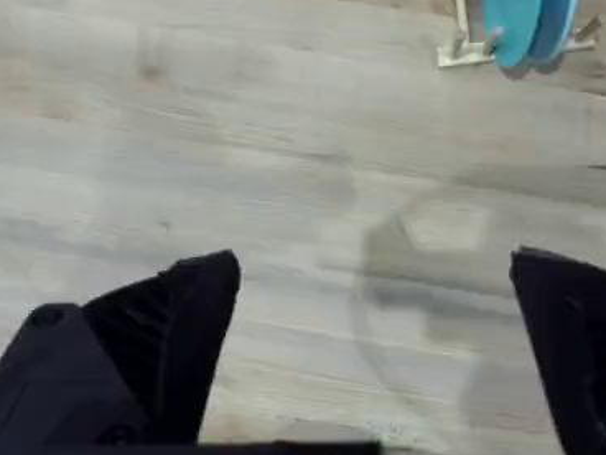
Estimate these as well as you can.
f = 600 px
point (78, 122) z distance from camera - 0.546m
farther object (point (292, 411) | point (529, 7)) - Point (292, 411)
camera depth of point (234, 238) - 0.529m
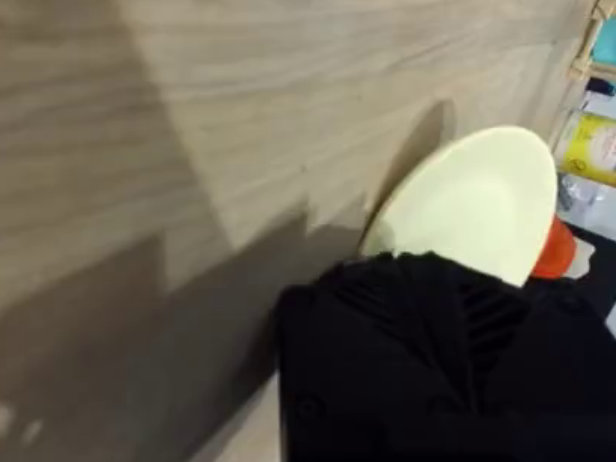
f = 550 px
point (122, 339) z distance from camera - 0.097m
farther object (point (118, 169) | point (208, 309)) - Point (208, 309)
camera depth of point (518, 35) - 0.305m
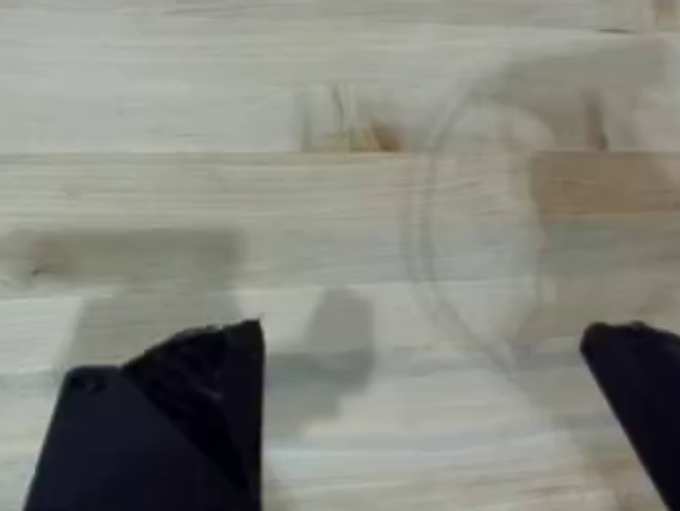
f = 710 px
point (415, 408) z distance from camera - 0.509m
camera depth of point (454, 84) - 0.527m
